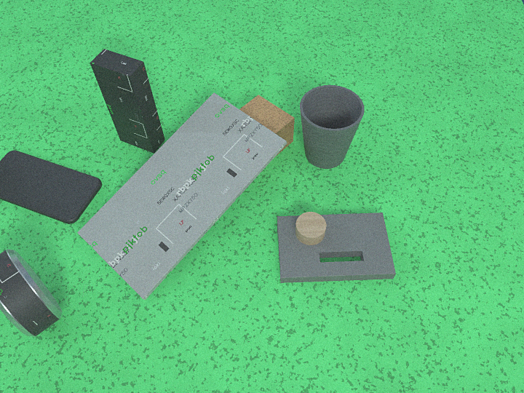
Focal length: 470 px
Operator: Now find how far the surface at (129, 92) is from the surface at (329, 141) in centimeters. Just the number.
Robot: 23.3
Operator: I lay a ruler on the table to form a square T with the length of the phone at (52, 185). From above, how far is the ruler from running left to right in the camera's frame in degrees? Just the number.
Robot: 67
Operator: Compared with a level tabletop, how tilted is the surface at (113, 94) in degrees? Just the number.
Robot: 90
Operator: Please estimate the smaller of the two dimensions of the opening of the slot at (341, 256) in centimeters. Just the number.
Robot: 1.2
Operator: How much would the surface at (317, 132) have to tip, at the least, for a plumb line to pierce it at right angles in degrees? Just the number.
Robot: 82
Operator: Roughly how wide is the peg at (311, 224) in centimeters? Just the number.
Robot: 3.3
